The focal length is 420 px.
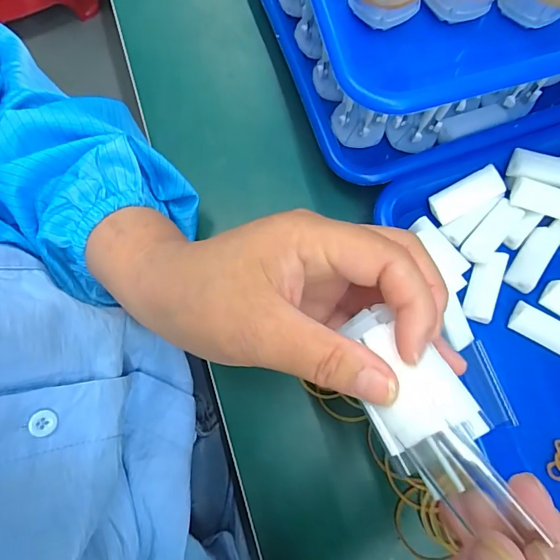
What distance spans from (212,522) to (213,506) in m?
0.011

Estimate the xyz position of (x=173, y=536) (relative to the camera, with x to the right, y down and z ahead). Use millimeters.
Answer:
(-63, 152, 249)

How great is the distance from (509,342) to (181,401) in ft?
0.713

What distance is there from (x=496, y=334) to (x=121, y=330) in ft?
0.766

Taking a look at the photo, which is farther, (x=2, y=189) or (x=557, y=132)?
(x=557, y=132)

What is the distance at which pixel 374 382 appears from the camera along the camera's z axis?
16.1cm

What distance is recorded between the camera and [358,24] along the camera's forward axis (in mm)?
248

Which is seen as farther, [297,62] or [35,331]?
[297,62]

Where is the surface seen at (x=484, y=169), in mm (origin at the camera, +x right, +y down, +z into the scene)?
(134, -73, 281)

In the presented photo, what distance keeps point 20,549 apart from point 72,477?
0.039m

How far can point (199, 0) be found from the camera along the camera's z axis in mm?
350

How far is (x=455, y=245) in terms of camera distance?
0.287 metres

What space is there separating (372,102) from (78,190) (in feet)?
0.509

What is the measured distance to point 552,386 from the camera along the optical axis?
0.270m

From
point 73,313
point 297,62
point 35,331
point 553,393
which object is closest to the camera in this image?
point 35,331

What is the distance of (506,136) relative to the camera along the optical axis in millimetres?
286

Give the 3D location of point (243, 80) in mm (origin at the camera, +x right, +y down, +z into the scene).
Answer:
(-29, -157, 333)

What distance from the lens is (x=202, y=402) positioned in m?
0.339

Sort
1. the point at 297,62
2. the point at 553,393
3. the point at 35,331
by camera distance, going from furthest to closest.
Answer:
1. the point at 297,62
2. the point at 553,393
3. the point at 35,331

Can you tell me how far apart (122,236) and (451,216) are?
0.689ft

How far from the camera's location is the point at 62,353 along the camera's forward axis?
0.201 meters

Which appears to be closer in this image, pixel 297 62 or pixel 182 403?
pixel 182 403

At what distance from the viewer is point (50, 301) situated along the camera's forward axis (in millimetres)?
198
